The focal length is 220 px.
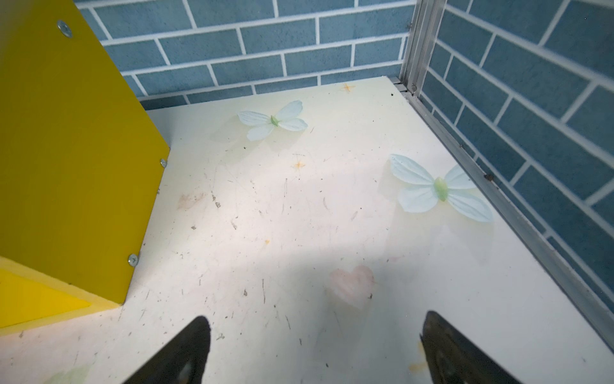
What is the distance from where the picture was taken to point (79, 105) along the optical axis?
0.17m

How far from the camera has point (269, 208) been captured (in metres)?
0.23

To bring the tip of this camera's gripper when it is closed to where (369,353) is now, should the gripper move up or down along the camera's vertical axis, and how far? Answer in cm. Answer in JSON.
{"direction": "down", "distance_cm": 4.6}

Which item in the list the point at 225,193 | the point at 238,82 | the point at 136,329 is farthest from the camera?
the point at 238,82

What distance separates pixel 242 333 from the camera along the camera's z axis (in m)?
0.16

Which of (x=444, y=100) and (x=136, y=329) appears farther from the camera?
(x=444, y=100)

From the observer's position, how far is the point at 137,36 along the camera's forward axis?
0.32m

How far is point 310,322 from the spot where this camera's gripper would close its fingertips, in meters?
0.07

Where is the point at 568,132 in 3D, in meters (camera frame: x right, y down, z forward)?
(0.241, -0.061, 0.204)

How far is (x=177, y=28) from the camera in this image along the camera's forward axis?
32.2cm

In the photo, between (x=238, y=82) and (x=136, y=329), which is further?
(x=238, y=82)

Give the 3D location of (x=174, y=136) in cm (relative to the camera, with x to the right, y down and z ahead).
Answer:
(-20.0, -8.8, 31.6)

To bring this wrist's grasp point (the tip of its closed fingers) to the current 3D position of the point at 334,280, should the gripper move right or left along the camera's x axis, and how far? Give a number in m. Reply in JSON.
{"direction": "right", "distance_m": 0.020}

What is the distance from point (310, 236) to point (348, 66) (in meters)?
0.33

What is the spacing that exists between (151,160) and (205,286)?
160 millimetres

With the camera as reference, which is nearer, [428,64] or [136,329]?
[136,329]

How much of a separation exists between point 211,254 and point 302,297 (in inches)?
3.61

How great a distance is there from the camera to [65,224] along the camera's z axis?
14.0 cm

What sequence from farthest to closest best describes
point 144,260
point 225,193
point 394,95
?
point 394,95 > point 225,193 > point 144,260

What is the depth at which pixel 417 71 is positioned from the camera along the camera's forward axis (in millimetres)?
394

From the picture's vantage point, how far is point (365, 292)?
17.1cm

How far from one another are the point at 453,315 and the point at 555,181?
18.4cm

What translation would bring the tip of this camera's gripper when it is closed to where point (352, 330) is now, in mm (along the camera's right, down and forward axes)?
(30, 36, 61)

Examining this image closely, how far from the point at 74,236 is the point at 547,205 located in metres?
0.42

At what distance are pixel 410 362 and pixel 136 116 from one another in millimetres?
331

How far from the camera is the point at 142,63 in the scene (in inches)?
13.57

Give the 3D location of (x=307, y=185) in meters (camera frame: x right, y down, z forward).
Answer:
(-0.005, -0.015, 0.241)
